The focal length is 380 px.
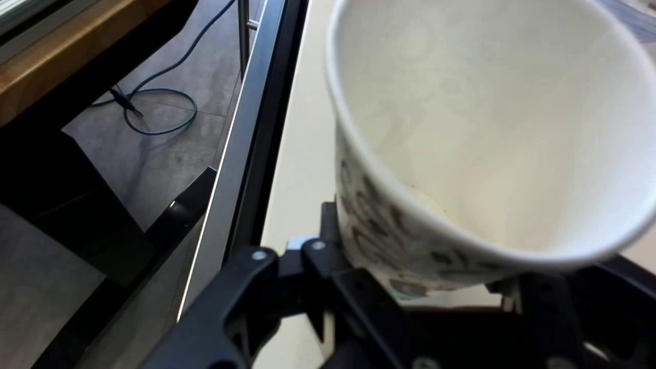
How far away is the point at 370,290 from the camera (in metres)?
0.094

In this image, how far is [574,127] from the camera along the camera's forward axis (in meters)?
0.114

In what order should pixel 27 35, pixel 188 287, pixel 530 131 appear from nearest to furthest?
pixel 530 131
pixel 188 287
pixel 27 35

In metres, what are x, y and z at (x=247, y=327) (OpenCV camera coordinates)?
(-0.022, 0.037, 0.098)

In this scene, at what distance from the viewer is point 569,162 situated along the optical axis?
0.115 m

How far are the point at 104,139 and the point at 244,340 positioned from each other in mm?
1204

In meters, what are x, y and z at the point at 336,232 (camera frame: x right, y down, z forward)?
(0.002, 0.017, 0.135)

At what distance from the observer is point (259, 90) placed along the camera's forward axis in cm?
30.8

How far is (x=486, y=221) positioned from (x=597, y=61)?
0.068m

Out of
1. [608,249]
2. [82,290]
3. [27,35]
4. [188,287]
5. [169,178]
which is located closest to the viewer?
[608,249]

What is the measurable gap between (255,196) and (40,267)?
36.95 inches

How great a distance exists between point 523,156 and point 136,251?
785 mm

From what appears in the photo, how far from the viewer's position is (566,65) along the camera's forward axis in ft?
0.366

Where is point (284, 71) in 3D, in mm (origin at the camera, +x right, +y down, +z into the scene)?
(-40, -97, 320)

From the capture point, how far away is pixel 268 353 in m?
0.182

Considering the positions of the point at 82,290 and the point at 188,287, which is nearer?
the point at 188,287

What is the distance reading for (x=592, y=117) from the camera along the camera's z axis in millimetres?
108

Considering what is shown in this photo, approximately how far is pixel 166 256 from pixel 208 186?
195 millimetres

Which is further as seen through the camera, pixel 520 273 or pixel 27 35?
pixel 27 35

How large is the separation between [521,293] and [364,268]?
3.9 centimetres

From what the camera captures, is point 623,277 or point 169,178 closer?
point 623,277

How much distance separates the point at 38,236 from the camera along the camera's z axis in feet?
3.094

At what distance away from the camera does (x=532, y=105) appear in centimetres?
12.5
